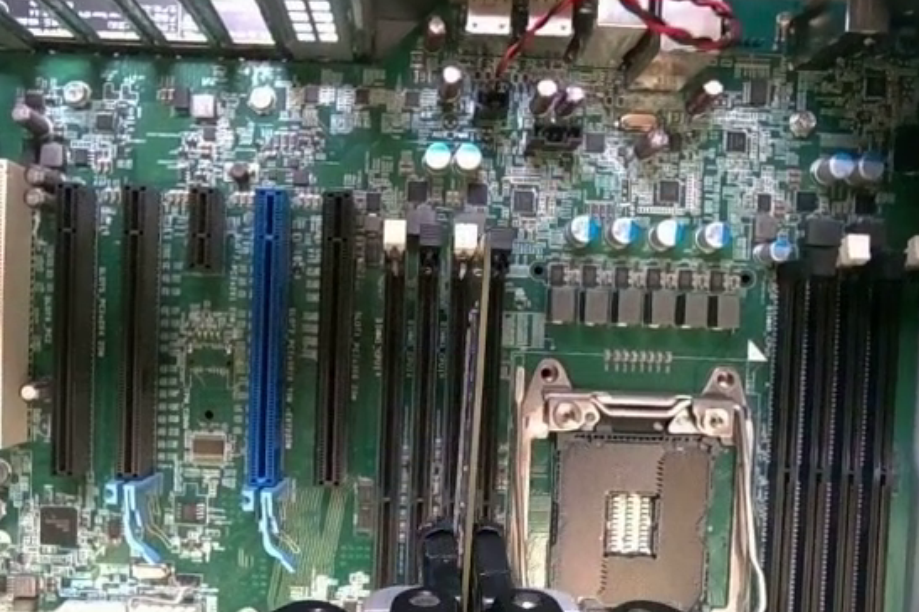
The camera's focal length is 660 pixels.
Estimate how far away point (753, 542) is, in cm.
20.4
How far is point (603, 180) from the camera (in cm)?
20.7
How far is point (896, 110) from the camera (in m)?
0.208
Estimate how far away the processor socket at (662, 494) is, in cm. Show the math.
Actual span ~ 7.6 cm
Edges: (513, 487), (747, 499)
Span in pixels = sqrt((747 - 513)**2 + (499 - 487)**2) = 234 px
Distance = focal length * actual span / span in pixels = 660 * 7.6 / 234 = 21.4 cm
